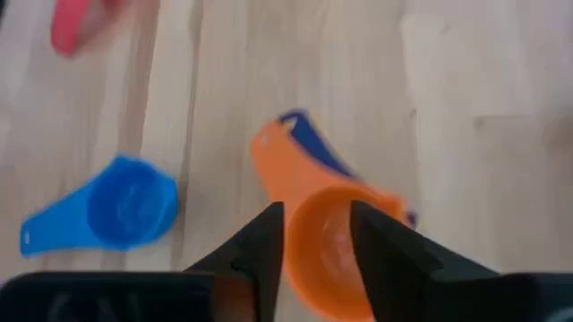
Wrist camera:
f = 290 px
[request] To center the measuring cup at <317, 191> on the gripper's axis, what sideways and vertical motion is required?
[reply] Right 6 mm, down 20 mm.
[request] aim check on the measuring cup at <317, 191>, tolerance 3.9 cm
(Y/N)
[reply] Y.
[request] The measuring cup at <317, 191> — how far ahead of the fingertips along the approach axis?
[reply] 58 mm.
